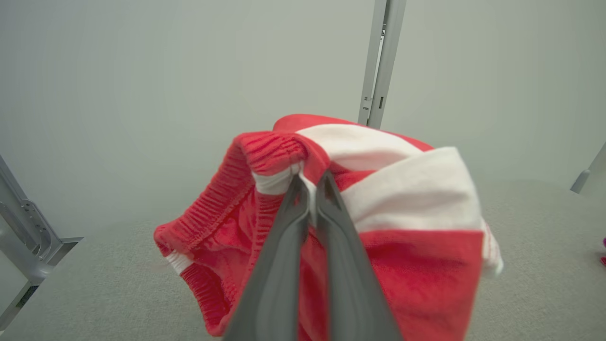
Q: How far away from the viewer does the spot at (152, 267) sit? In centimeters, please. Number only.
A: 31.6
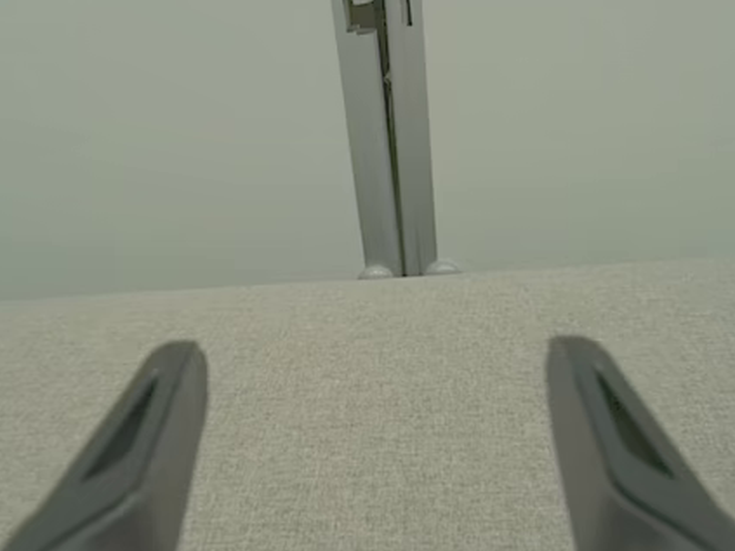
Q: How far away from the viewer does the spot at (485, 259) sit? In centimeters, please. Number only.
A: 83.4
